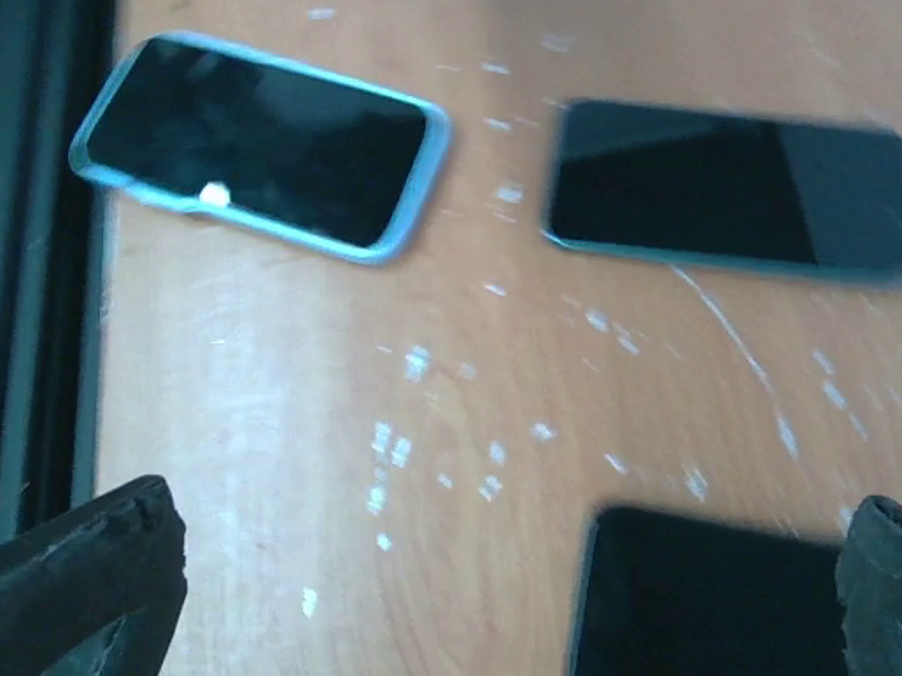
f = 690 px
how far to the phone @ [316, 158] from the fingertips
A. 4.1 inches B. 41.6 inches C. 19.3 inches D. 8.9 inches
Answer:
D
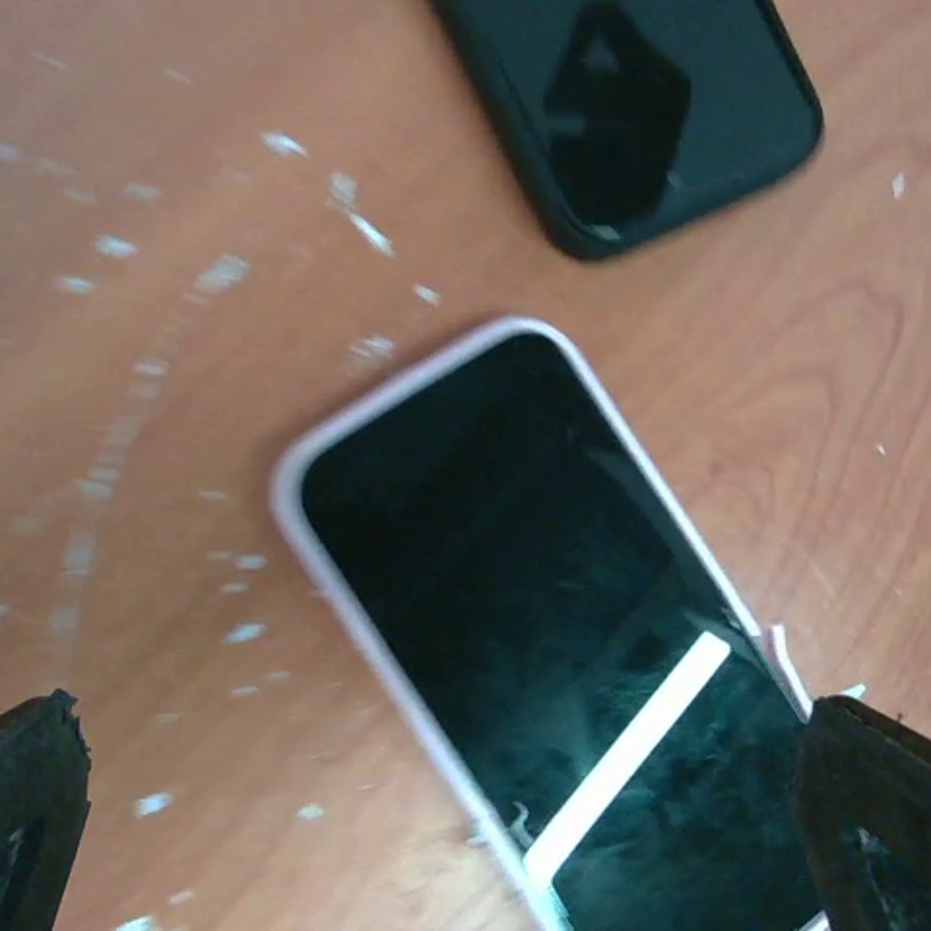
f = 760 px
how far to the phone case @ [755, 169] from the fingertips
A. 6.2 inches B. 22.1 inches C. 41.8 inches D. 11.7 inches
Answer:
A
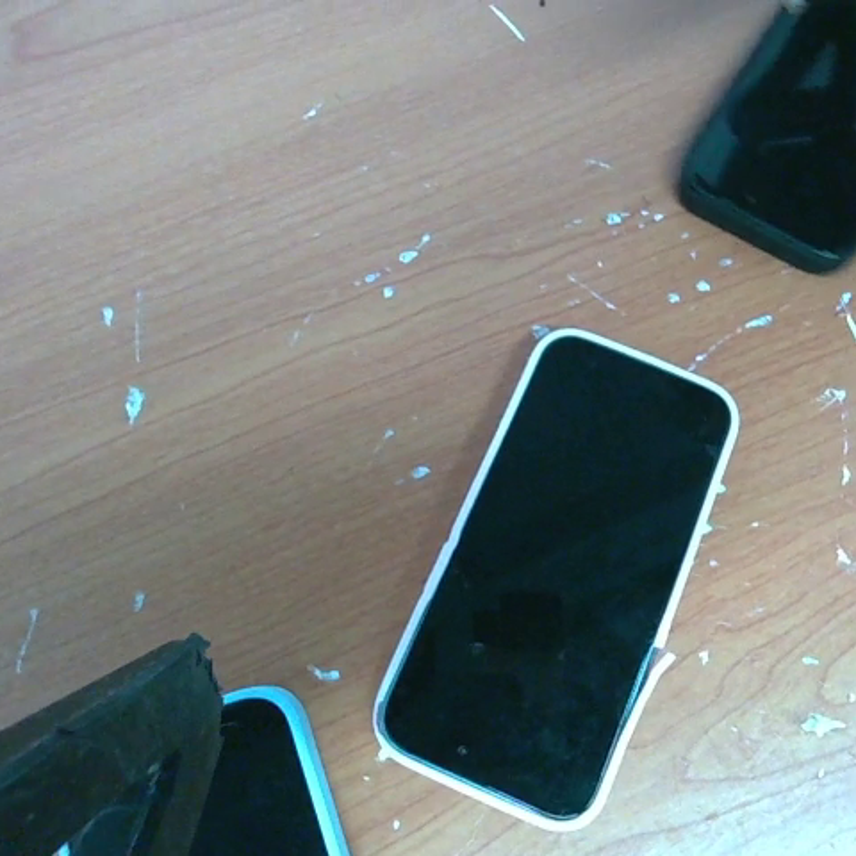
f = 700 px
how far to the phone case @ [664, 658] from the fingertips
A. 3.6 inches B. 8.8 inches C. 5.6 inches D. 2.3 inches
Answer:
C
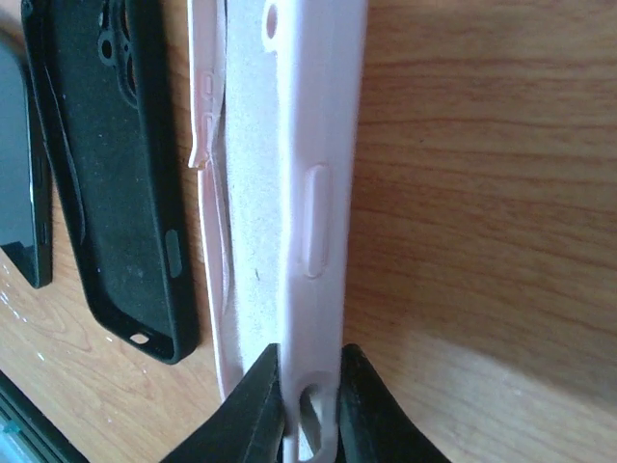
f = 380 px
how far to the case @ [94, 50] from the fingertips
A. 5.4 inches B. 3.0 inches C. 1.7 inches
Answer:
A
